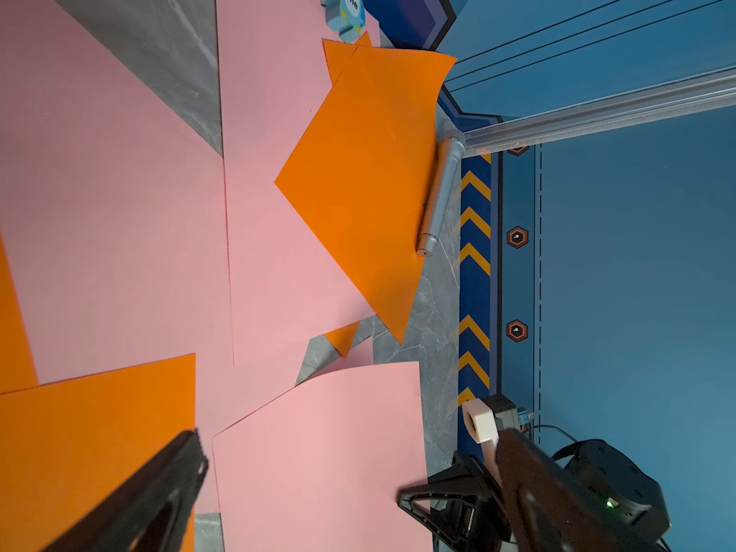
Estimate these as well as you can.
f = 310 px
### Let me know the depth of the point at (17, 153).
5.1 in

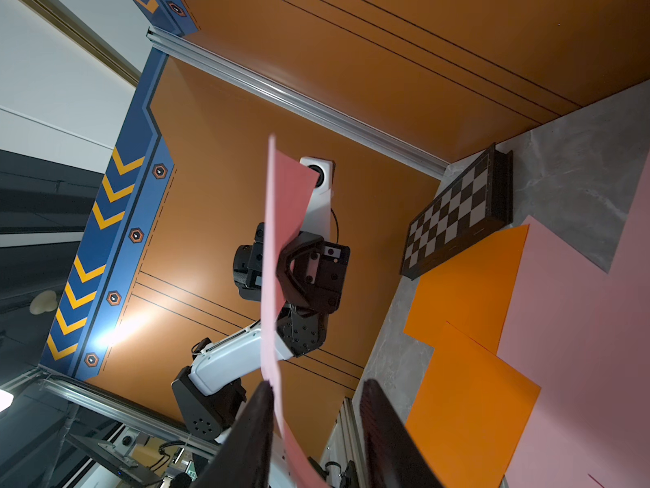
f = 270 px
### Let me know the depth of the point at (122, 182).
32.0 in

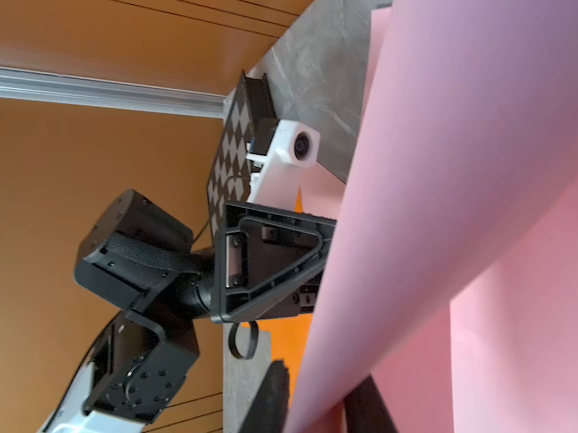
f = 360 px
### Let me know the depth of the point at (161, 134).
32.5 in

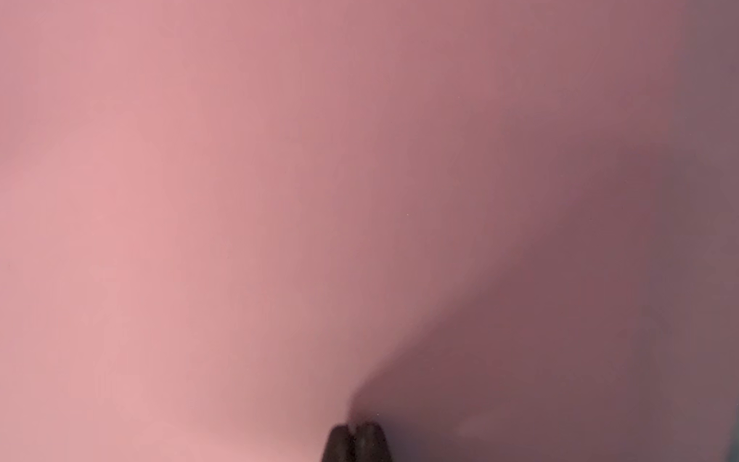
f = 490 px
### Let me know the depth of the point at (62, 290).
4.3 in

